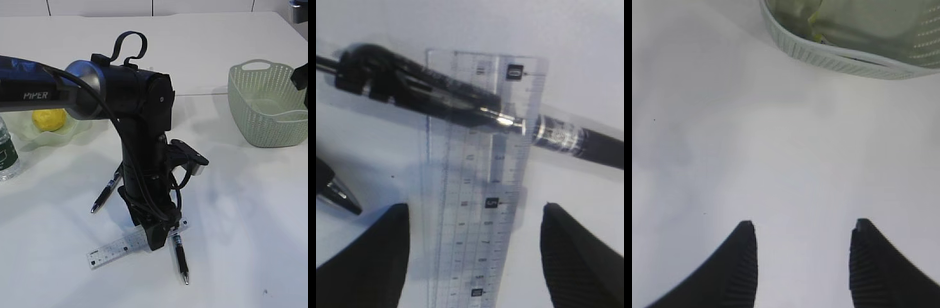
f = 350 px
1. how should u move the fingers to reach the basket seen at <876, 56> (side, height, depth)
Approximately 4.8cm to the right, 4.0cm up and 12.1cm forward.
